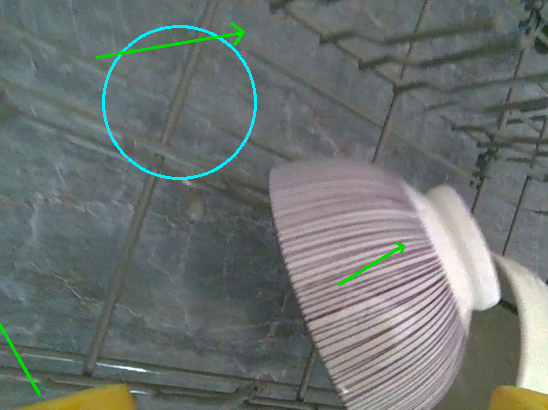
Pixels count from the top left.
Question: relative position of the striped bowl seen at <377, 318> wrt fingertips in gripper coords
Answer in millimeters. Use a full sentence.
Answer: The end effector reaches the striped bowl seen at <377, 318> with its fingertips after moving 18 millimeters right, 4 millimeters up and 28 millimeters forward.

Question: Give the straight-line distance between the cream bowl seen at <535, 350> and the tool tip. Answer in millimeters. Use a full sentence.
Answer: Right now, the cream bowl seen at <535, 350> is 125 millimeters from the gripper tips.

